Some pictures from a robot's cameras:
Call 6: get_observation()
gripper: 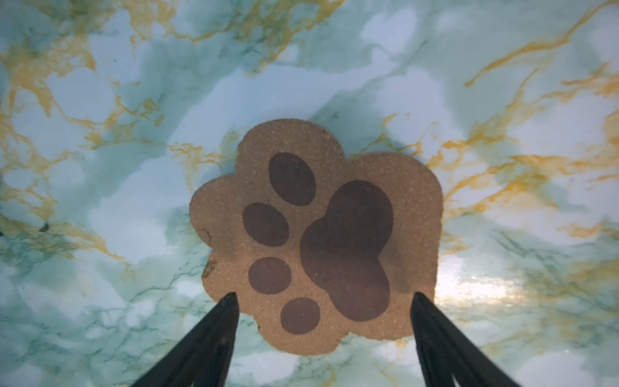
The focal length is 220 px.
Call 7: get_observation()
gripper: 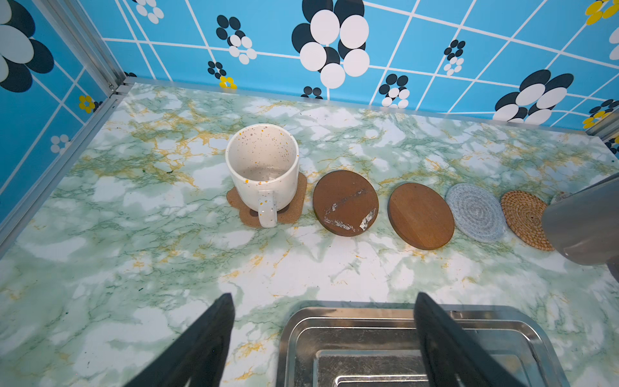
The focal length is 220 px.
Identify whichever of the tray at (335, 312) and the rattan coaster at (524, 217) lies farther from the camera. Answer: The rattan coaster
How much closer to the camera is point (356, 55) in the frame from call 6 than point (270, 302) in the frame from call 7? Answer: 18.7 cm
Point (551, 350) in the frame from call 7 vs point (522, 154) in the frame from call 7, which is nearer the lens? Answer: Point (551, 350) in the frame from call 7
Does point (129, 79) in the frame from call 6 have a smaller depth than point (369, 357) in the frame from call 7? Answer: Yes
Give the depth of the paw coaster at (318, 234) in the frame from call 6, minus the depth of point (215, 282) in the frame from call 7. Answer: -17.7 cm
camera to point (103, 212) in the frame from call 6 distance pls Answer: About 12.7 cm
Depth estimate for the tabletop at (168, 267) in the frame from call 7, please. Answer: About 28.3 cm
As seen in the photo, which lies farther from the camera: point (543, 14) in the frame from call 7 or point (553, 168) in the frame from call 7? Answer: Point (553, 168) in the frame from call 7
